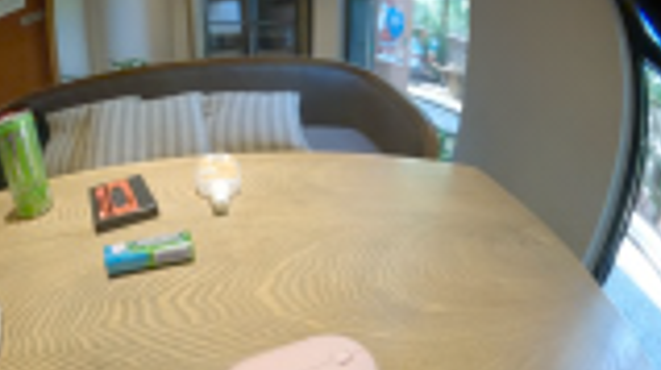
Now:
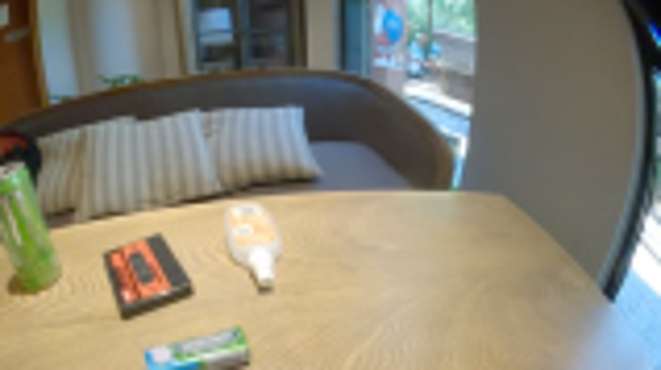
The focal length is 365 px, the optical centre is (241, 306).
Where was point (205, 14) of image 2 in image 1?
[216, 5]
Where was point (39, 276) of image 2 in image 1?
[33, 204]
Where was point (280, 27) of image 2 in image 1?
[289, 20]
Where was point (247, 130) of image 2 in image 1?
[243, 112]
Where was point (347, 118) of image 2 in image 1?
[342, 105]
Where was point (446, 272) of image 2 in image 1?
[396, 211]
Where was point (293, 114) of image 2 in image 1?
[289, 98]
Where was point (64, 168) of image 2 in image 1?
[70, 140]
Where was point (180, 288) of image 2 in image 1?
[147, 209]
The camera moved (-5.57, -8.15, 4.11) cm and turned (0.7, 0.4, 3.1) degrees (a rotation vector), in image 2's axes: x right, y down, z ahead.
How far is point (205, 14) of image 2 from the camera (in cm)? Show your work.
In image 1: (216, 5)
Lens distortion: too large to triangulate
Depth ~ 172.5 cm
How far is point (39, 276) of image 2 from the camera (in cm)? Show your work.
In image 1: (33, 204)
Lens distortion: too large to triangulate
Depth ~ 37.9 cm
